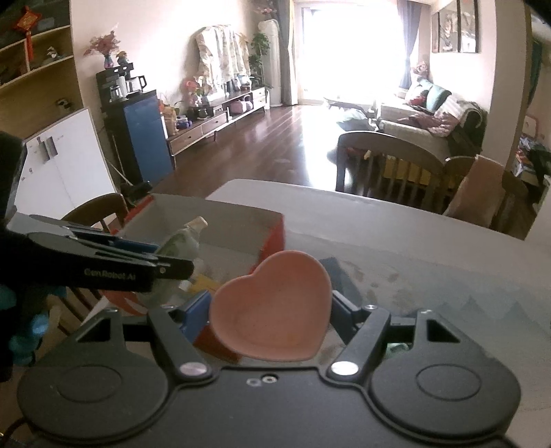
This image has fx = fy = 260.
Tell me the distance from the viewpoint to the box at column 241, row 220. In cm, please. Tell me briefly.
It's 44.0 cm away.
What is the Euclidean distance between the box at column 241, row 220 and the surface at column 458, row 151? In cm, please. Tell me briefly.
Somewhere around 176.8 cm.
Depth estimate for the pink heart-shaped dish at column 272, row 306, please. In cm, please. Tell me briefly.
The depth is 13.4 cm.
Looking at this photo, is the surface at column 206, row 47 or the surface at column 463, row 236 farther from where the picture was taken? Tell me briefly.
The surface at column 206, row 47, it's more distant.
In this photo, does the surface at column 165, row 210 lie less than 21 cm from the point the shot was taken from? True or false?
False
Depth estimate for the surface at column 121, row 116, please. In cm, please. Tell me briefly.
Close to 175.2 cm.
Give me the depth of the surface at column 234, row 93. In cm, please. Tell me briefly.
348.0 cm or so.
